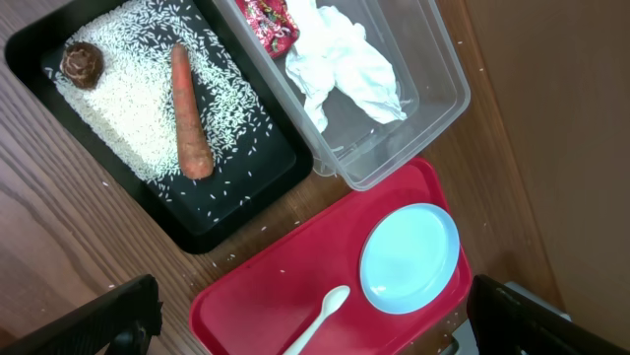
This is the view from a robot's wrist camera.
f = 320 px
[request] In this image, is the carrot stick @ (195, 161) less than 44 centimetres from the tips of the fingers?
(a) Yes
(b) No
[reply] (a) Yes
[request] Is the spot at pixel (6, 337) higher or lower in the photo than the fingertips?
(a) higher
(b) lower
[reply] (b) lower
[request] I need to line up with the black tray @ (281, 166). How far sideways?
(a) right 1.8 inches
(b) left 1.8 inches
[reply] (b) left 1.8 inches
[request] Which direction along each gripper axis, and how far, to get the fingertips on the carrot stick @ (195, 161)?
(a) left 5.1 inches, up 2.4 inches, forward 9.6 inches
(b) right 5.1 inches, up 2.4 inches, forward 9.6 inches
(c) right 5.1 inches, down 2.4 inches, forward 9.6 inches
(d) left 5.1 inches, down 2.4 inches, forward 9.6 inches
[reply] (d) left 5.1 inches, down 2.4 inches, forward 9.6 inches
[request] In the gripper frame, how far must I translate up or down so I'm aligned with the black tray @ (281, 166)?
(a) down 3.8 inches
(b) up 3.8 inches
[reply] (a) down 3.8 inches
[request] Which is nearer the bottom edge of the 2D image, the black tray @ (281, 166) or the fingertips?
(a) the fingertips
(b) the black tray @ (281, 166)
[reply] (a) the fingertips
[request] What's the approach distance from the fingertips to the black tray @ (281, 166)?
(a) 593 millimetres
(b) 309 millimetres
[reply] (b) 309 millimetres
